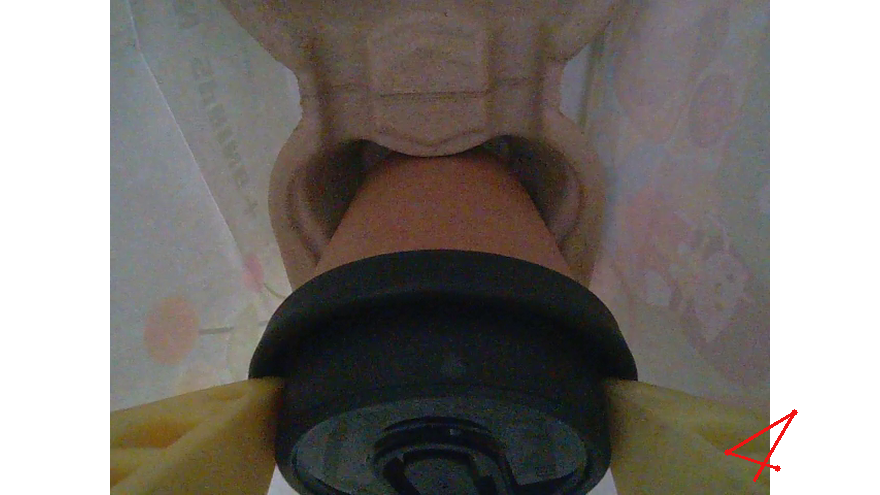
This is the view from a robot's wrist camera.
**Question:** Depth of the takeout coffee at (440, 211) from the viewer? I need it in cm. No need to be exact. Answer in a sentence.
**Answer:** It's about 9 centimeters away.

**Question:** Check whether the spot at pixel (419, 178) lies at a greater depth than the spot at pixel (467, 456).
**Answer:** Yes.

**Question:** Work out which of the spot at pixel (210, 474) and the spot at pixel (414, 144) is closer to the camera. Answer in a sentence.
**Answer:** The spot at pixel (210, 474) is closest.

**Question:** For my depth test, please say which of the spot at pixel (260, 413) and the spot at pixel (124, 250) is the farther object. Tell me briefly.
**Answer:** Farther: the spot at pixel (124, 250)

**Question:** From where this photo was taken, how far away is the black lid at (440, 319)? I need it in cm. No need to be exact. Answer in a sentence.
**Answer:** It's about 7 centimeters away.

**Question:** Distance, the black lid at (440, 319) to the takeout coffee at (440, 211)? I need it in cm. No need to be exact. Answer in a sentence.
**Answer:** The distance is about 3 centimeters.

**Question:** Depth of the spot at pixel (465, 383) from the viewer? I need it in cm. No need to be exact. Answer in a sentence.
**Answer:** It's 7 centimeters away.

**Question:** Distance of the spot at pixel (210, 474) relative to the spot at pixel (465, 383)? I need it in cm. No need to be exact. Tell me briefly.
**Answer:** Approximately 4 centimeters.

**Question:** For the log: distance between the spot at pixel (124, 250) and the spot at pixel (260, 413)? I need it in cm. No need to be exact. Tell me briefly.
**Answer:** Approximately 15 centimeters.

